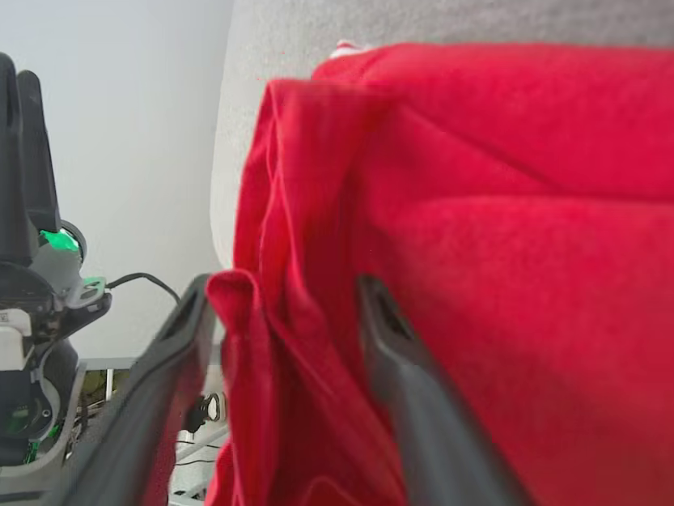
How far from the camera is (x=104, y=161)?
634mm

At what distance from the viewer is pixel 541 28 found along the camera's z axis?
0.110m

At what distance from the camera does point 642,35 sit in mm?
90

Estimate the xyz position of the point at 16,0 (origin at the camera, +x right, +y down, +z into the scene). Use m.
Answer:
(-0.502, -0.401, 0.552)

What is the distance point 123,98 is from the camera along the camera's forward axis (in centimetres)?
61.1

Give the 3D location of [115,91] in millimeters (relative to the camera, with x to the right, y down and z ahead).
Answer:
(-361, -266, 606)

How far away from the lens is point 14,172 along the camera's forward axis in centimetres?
15.6

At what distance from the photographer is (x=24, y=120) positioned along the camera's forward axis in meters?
0.159

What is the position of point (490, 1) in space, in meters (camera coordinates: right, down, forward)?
(0.045, -0.075, 0.124)

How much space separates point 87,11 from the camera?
1.850ft

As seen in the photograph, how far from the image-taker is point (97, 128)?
2.025 feet

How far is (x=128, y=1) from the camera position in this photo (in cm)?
57.0
